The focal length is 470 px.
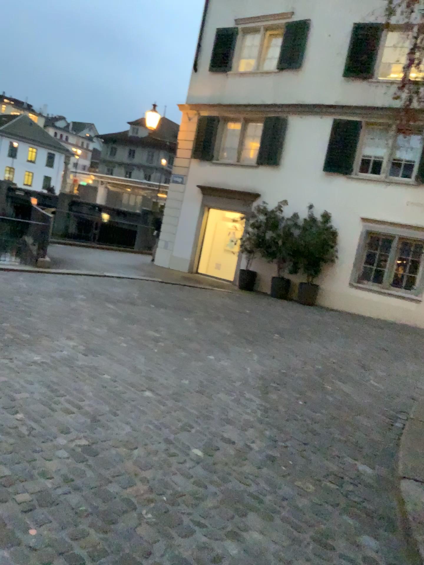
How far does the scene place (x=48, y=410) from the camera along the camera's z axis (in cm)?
312

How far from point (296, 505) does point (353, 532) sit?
30 centimetres

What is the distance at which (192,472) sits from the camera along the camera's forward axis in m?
2.62

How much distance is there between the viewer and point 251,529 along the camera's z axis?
85.7 inches

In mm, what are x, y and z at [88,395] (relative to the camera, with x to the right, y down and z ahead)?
(-916, 886, 3520)

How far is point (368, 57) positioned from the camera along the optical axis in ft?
10.4

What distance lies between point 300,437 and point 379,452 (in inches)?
24.5

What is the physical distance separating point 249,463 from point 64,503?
1162 mm

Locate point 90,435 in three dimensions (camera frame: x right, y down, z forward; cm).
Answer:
(-73, 96, 287)

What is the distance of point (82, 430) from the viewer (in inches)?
114

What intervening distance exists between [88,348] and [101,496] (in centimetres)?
271

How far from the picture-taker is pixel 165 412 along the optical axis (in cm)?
345

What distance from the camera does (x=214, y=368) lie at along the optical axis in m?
4.92

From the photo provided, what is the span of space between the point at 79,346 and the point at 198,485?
273 cm

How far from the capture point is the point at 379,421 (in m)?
4.29

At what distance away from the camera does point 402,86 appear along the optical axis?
327cm

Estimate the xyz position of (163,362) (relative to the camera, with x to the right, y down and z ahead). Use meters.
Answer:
(-0.49, 0.87, 4.82)
